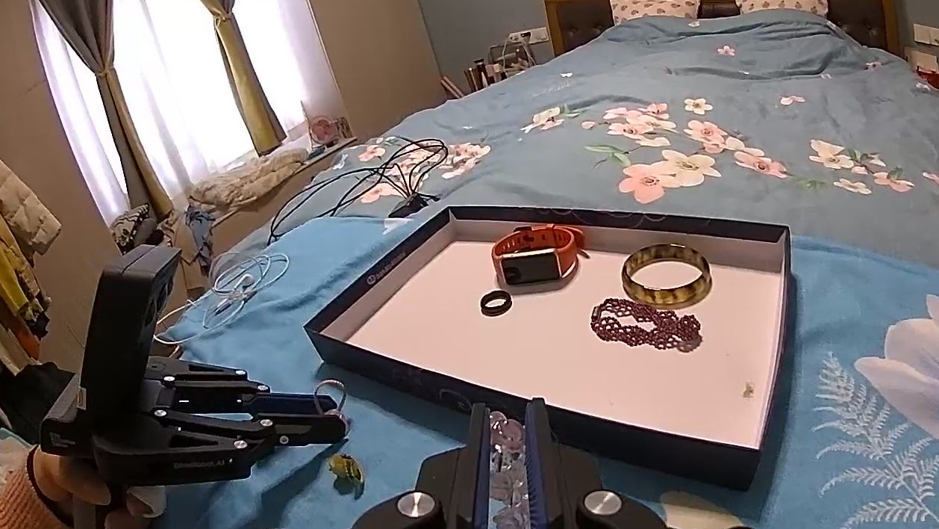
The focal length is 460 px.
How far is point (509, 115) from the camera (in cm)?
111.2
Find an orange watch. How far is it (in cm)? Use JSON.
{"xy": [537, 254], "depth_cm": 32.4}
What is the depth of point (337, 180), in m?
1.051
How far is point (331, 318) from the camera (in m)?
0.329
